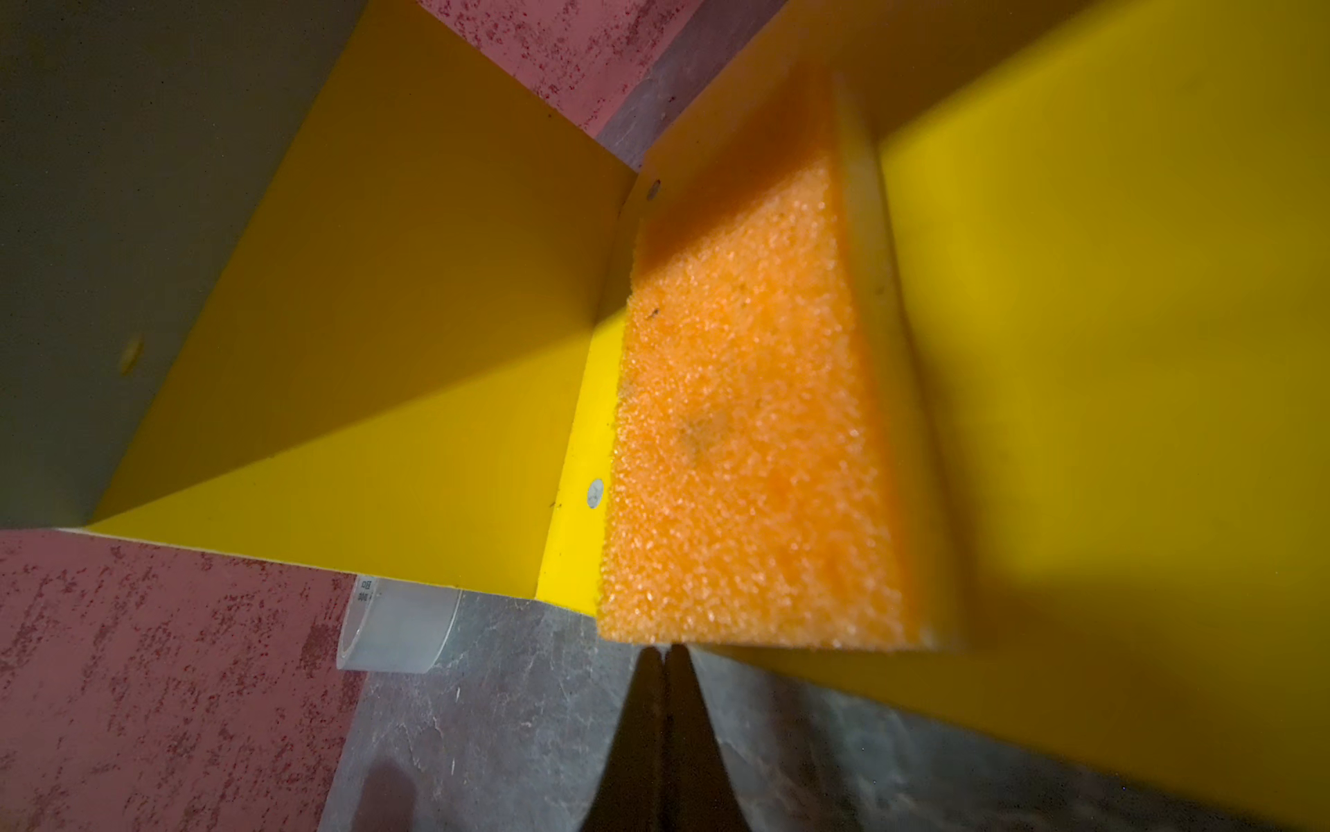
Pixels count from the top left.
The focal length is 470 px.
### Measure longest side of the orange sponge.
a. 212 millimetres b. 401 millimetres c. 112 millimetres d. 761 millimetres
c.

